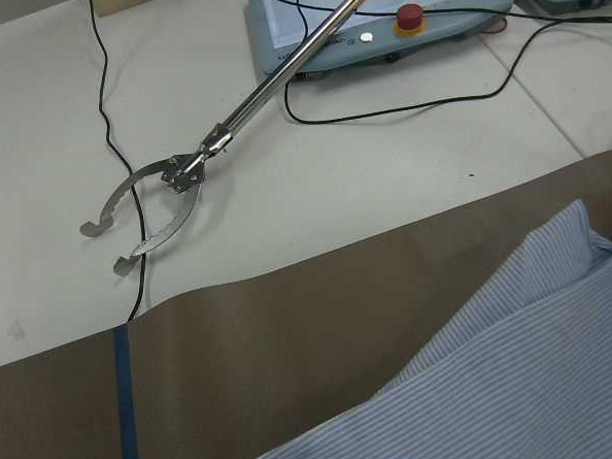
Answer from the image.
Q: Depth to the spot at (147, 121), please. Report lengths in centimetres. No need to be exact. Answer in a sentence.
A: The camera sees the spot at (147, 121) at a depth of 59 cm.
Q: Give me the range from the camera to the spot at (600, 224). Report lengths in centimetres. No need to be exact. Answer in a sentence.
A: The z-distance from the camera to the spot at (600, 224) is 30 cm.
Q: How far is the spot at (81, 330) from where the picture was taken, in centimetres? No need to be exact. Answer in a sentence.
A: The spot at (81, 330) is at a depth of 44 cm.
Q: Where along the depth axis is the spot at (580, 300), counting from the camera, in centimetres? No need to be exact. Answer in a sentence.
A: In camera coordinates, the spot at (580, 300) has a depth of 25 cm.
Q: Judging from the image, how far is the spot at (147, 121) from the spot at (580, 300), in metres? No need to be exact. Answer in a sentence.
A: Measured point to point, the spot at (147, 121) and the spot at (580, 300) are 0.51 m apart.
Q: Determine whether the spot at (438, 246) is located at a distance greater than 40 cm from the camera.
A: No.
